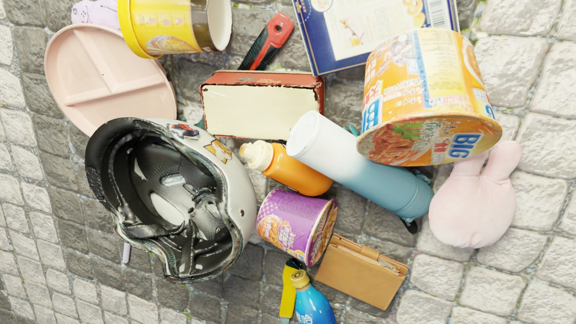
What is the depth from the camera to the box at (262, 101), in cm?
57.7
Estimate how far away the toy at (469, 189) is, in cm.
54.2
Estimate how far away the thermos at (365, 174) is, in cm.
54.4
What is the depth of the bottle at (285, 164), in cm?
58.4
